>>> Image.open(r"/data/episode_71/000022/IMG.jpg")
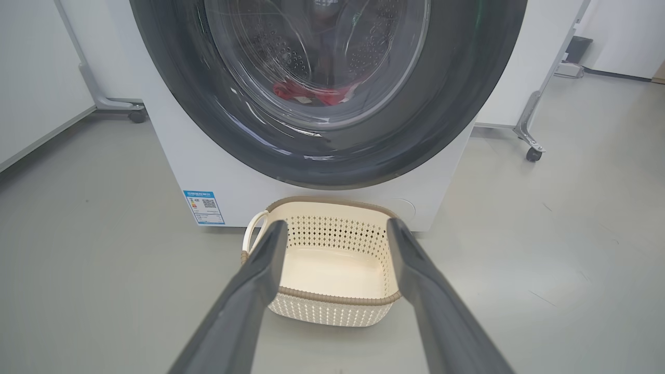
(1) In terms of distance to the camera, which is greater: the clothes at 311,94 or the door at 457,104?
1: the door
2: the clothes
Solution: 2: the clothes
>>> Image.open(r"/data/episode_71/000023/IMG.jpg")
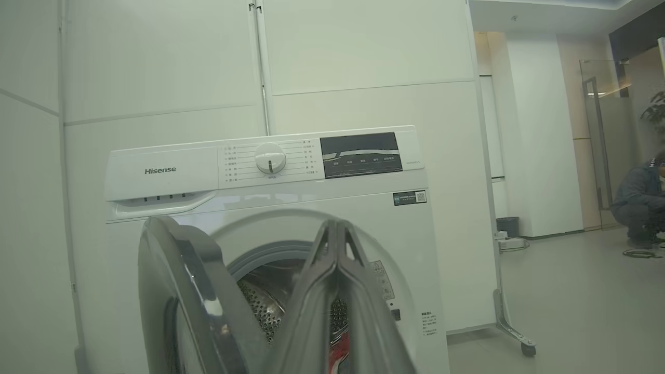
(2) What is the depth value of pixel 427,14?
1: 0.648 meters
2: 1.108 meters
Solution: 2: 1.108 meters
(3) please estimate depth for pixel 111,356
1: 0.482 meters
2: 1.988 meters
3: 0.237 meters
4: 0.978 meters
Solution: 4: 0.978 meters
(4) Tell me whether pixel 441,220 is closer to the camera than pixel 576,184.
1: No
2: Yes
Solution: 2: Yes
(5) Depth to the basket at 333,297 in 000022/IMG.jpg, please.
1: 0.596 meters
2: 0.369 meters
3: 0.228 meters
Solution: 2: 0.369 meters
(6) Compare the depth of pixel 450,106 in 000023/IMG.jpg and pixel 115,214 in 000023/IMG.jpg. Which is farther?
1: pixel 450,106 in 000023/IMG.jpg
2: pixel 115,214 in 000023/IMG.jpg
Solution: 1: pixel 450,106 in 000023/IMG.jpg
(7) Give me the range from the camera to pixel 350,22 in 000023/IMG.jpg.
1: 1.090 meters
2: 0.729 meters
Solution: 1: 1.090 meters
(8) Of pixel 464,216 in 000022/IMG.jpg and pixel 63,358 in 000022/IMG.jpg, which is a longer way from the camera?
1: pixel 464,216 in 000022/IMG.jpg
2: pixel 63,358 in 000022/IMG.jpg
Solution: 1: pixel 464,216 in 000022/IMG.jpg
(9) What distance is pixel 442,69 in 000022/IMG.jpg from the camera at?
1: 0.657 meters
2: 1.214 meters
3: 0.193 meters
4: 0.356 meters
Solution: 4: 0.356 meters
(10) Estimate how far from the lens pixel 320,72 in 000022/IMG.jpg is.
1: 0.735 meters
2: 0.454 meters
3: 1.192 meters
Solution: 2: 0.454 meters
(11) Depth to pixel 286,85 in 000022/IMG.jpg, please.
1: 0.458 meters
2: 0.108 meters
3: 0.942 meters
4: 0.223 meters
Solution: 1: 0.458 meters
